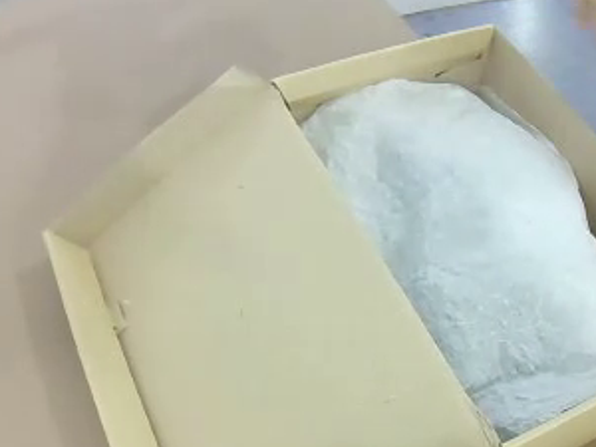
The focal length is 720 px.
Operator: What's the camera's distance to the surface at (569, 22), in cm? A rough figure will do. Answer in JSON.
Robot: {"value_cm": 236}
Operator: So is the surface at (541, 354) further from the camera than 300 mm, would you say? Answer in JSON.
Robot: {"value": true}
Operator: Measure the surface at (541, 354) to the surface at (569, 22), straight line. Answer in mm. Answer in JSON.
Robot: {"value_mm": 2207}
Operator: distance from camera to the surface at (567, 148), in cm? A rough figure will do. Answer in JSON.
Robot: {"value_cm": 56}
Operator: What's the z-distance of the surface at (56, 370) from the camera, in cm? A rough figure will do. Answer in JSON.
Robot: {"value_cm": 53}
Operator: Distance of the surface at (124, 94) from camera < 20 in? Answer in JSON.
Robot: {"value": false}
